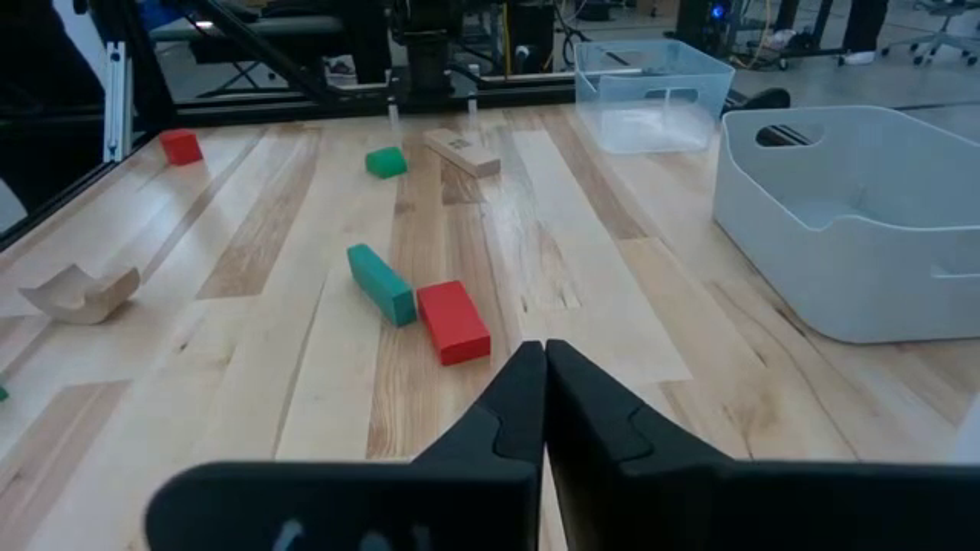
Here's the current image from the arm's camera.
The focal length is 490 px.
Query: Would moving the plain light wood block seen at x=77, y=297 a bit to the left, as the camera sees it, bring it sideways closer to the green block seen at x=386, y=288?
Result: no
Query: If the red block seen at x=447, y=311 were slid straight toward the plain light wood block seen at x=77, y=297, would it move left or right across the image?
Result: left
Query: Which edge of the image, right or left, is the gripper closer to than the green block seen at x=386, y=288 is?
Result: right
